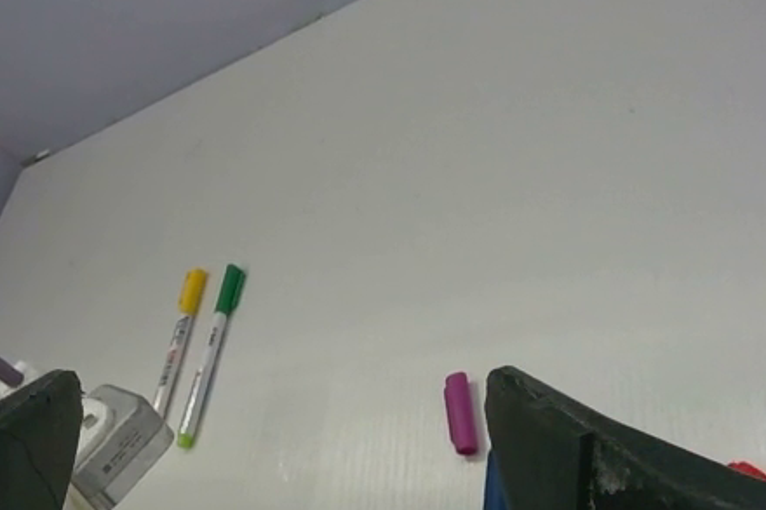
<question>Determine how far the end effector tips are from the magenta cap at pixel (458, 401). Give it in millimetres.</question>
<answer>About 216 millimetres.</answer>
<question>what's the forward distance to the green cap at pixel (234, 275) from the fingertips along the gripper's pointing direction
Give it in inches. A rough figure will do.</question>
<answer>Close to 10 inches.</answer>
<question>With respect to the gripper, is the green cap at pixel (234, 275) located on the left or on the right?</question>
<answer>From what I can see, left.</answer>
